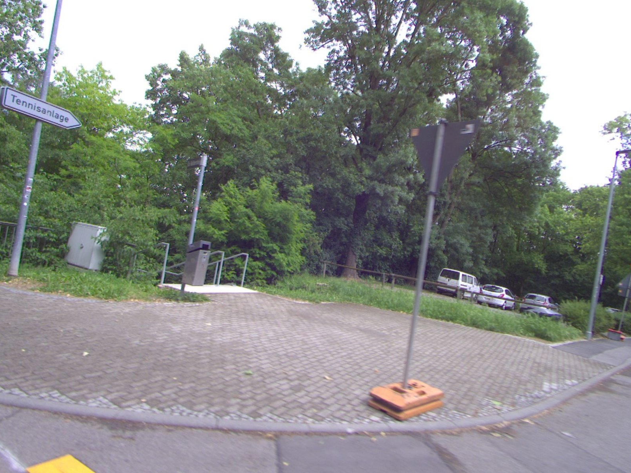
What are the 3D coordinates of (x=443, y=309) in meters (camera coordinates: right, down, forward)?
(4.03, 2.21, 12.16)

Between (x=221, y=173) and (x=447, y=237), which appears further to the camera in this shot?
(x=447, y=237)

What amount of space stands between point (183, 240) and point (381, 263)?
520 inches

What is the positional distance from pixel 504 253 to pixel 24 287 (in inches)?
2868

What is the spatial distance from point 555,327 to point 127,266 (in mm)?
11530

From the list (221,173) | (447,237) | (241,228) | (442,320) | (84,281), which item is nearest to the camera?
(84,281)

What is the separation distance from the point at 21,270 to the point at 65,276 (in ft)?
4.43

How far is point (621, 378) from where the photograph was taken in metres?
7.50

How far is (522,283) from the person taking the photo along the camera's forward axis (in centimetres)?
5961

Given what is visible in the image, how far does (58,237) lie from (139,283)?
2.50 metres

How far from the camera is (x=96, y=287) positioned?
7432 millimetres

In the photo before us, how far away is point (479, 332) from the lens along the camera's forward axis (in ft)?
32.5

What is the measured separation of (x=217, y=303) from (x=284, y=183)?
37.5 feet

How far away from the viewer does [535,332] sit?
1093 cm

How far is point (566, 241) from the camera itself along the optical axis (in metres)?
61.0

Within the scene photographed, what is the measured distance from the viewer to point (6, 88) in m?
7.10

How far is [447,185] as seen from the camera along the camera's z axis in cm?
414

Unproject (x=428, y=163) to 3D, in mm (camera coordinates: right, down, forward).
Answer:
(1231, -761, 4247)

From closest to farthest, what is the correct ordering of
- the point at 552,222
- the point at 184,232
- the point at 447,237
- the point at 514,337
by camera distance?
1. the point at 514,337
2. the point at 184,232
3. the point at 447,237
4. the point at 552,222

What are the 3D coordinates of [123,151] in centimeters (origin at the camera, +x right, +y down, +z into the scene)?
(-848, -360, 1726)

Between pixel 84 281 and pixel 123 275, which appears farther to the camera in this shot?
pixel 123 275

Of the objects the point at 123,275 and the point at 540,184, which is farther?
the point at 540,184

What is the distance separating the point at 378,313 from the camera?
1076 cm
